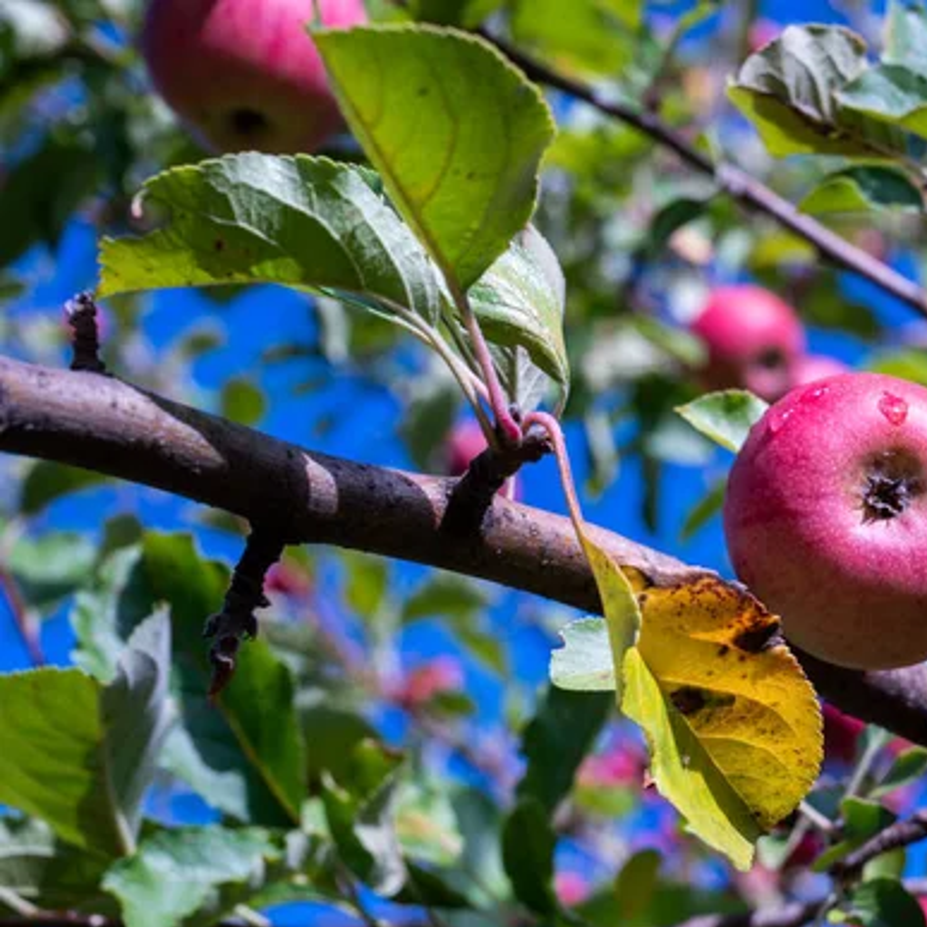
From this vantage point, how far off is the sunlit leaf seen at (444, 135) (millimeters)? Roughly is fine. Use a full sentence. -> The distance from the camera to the sunlit leaf seen at (444, 135) comes out to 474 mm.
